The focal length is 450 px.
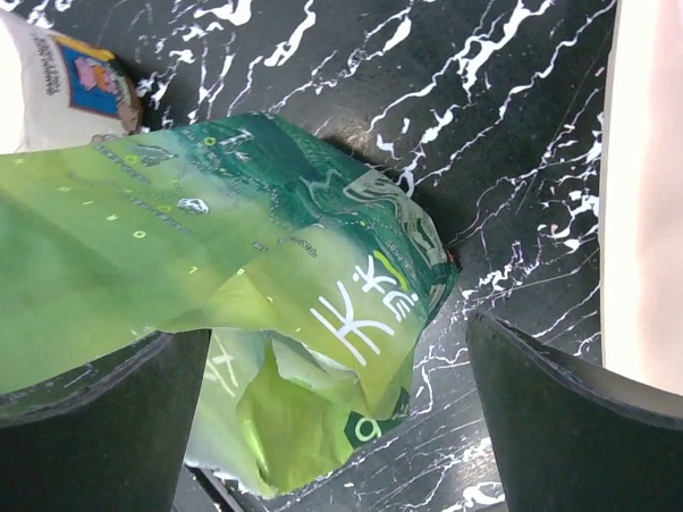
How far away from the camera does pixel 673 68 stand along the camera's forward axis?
0.635 feet

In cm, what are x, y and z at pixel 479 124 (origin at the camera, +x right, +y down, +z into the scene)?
(9.8, -9.4, 31.7)

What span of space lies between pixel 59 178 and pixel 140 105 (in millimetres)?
239

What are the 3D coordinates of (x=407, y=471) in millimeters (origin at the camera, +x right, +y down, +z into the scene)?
(57, 184, 373)

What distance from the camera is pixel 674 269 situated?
19.5cm

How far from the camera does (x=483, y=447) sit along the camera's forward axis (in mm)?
352

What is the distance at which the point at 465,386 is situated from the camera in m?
0.349

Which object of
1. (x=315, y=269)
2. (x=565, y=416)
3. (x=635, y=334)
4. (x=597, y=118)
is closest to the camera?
(x=565, y=416)

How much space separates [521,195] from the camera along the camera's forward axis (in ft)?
1.039

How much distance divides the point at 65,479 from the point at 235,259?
0.332 ft

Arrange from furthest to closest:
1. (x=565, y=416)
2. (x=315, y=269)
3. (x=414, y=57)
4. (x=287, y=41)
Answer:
(x=287, y=41) > (x=414, y=57) > (x=315, y=269) > (x=565, y=416)

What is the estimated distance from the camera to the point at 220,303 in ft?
0.480

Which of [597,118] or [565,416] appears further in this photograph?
[597,118]

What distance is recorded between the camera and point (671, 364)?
20.1 centimetres

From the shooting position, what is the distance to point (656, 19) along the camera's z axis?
0.204m

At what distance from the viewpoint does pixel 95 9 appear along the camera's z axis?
1.272ft

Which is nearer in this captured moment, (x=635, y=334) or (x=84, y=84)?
(x=635, y=334)

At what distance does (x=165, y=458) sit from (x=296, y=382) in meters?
0.056

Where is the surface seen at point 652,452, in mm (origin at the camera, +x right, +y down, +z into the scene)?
(44, 27, 61)

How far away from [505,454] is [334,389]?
6.1 centimetres

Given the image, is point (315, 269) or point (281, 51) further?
point (281, 51)

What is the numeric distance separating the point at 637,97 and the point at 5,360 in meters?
0.275

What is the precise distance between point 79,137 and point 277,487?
1.001 ft
